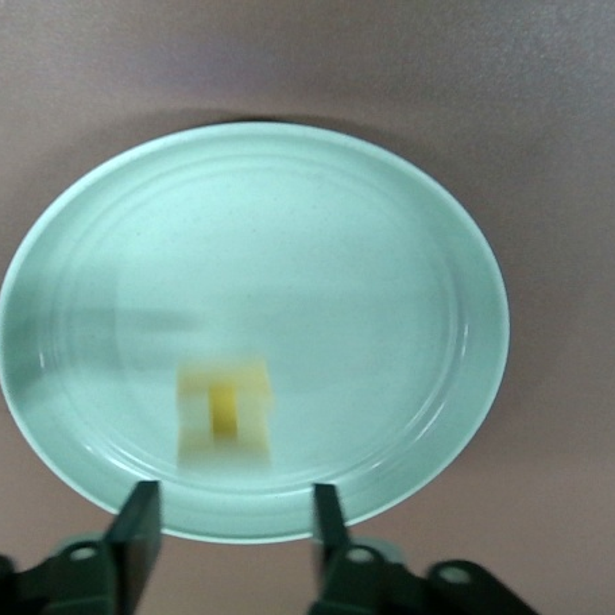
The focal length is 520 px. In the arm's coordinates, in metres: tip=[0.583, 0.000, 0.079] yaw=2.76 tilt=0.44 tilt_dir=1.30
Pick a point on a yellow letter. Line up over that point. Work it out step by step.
Yellow letter: pixel (223, 413)
Spot straight below the gripper: (234, 379)
Offset right in the picture ≈ -0.005 m
Offset up in the picture ≈ -0.019 m
Picture right, in the arm's axes = (cos(yaw), sin(yaw)) = (cos(2.76), sin(2.76)) = (-0.928, 0.372)
Picture up, in the arm's axes = (-sin(yaw), cos(yaw)) = (-0.372, -0.928)
Move = offset right · picture right + offset up · picture up = -0.005 · (-0.928, 0.372) + (-0.019) · (-0.372, -0.928) = (0.012, 0.016) m
Target = tip + move = (0.583, 0.000) + (0.012, 0.016) = (0.595, 0.016) m
Distance to move = √(0.012² + 0.016²) = 0.02000 m
Lined up before moving (within 0.02 m)? 0.02000 ≥ 0.02, so no
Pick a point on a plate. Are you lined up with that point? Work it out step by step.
Plate: pixel (278, 269)
Spot straight below the gripper: (234, 379)
Offset right in the picture ≈ 0.021 m
Offset up in the picture ≈ 0.053 m
Picture right, in the arm's axes = (cos(yaw), sin(yaw)) = (cos(2.76), sin(2.76)) = (-0.928, 0.372)
Picture up, in the arm's axes = (-sin(yaw), cos(yaw)) = (-0.372, -0.928)
Move = offset right · picture right + offset up · picture up = 0.021 · (-0.928, 0.372) + 0.053 · (-0.372, -0.928) = (-0.039, -0.041) m
Target = tip + move = (0.583, 0.000) + (-0.039, -0.041) = (0.544, -0.041) m
Distance to move = √((-0.039)² + (-0.041)²) = 0.057 m
Lined up (within 0.02 m)? 0.057 ≥ 0.02, so no
